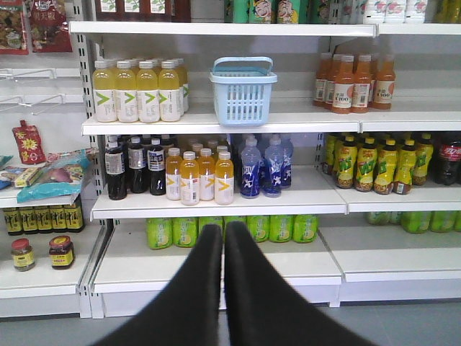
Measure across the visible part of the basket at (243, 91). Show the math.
Actual size ≈ 15.5 cm
Endpoints: (214, 91), (271, 91)
Apparent size = 271 - 214 = 57 px
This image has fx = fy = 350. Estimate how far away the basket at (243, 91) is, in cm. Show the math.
Distance from the camera = focal length · actual size / apparent size = 350 · 15.5 / 57 = 95.2 cm
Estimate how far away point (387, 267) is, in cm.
135.3
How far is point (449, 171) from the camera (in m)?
1.418
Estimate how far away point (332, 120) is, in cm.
107.7
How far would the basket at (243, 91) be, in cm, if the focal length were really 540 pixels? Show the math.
Distance from the camera = focal length · actual size / apparent size = 540 · 15.5 / 57 = 146.8 cm
